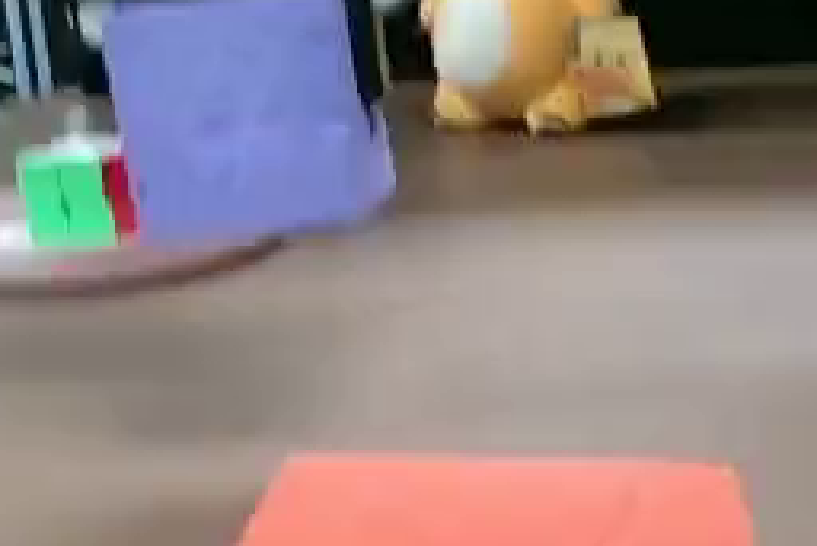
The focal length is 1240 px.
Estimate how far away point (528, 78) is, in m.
0.961
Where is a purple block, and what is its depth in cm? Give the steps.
Pixel: (253, 142)
Edges: (123, 130), (360, 96)
Apparent span = sqrt((360 - 123)**2 + (130 - 96)**2) = 239 px
Physical span ~ 7.7 cm
Depth = focal length * physical span / apparent span = 1240 * 7.7 / 239 = 39.9 cm
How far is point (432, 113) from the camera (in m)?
1.130
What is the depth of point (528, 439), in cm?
36.4
